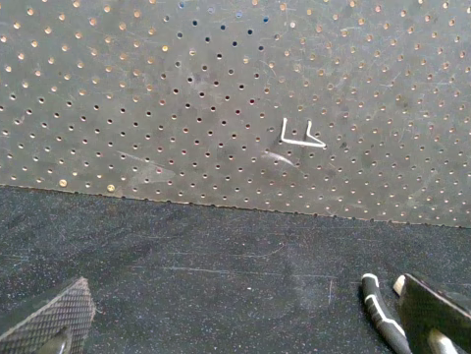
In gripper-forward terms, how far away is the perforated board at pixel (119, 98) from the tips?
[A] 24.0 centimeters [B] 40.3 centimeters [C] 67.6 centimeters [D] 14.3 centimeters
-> [A]
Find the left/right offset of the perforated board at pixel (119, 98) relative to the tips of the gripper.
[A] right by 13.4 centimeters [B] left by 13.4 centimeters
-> [B]
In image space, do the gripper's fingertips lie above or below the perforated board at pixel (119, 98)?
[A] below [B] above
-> [A]
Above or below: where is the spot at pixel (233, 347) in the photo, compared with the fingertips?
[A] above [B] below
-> [B]
